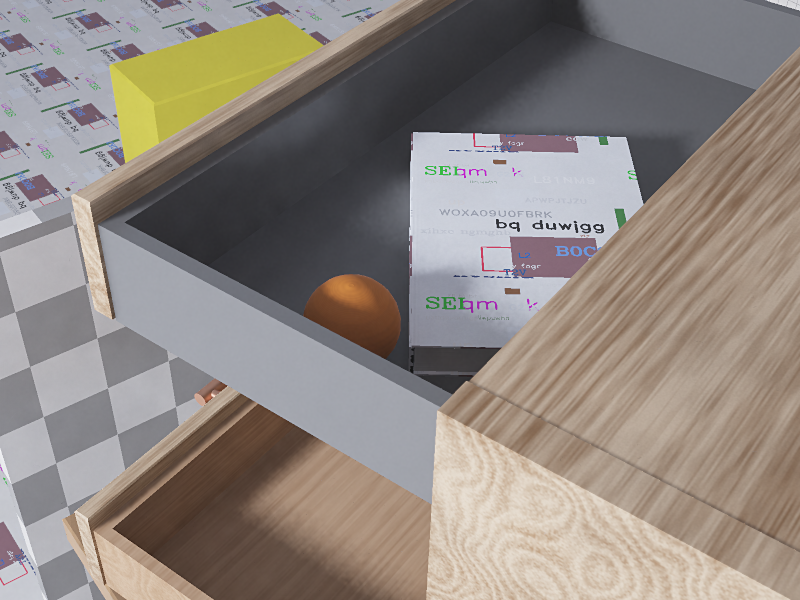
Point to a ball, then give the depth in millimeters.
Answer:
(357, 312), 469 millimeters

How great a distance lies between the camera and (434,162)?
592 millimetres

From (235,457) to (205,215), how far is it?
0.28 m

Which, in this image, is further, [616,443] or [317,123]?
[317,123]

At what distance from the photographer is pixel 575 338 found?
39.2 cm

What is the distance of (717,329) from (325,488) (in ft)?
1.43

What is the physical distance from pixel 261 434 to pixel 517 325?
0.34 m

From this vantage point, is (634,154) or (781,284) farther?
(634,154)

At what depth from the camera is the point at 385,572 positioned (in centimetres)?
72.9

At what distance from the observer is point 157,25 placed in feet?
10.20

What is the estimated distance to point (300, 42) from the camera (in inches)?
80.45

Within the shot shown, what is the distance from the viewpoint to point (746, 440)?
35.7 cm

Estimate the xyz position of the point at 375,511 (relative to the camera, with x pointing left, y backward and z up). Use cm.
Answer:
(1.7, -76.7, -14.4)

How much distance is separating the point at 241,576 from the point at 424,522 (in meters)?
0.13

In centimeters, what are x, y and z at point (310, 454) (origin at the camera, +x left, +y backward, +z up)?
(6.4, -80.5, -11.1)

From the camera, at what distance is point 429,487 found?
440 millimetres

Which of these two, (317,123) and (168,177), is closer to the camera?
(168,177)

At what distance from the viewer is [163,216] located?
0.51 m
